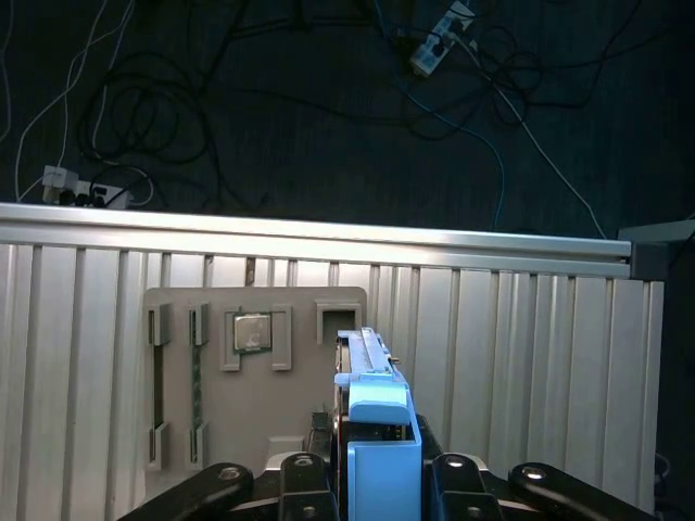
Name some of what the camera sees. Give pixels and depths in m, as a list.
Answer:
- grey fixture plate [261,402]: 0.401 m
- disk [374,429]: 0.121 m

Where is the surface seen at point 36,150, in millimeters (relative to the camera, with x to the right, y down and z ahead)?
(-880, -328, 1199)

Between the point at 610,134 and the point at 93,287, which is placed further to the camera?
the point at 610,134

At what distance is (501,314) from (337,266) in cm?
16.9

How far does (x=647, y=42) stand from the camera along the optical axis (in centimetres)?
129.2

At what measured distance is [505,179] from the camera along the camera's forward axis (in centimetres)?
127.2

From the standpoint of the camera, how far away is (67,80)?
3.967 ft

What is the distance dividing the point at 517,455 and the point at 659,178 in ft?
4.125

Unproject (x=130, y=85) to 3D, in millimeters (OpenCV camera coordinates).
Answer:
(-620, -519, 1216)

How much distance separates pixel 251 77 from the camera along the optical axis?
122.8 centimetres

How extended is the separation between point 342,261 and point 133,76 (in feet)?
3.742

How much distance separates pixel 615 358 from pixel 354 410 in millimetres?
416

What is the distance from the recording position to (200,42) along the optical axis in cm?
122.1

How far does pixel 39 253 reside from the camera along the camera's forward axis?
1.310 ft

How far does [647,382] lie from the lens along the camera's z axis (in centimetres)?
43.4

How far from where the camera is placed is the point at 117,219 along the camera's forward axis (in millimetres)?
403

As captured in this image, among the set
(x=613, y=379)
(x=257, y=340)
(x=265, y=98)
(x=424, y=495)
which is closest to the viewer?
(x=424, y=495)

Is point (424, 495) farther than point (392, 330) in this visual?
No
